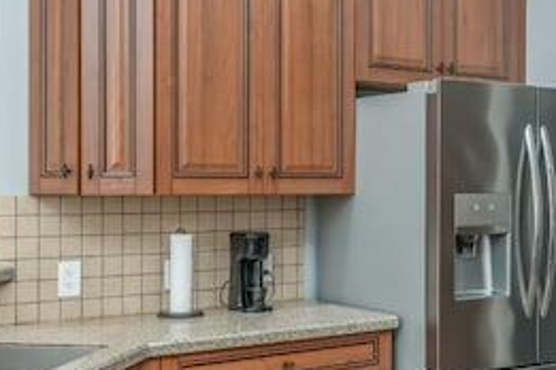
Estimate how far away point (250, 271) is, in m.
3.439
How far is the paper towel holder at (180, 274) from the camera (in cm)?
339.1
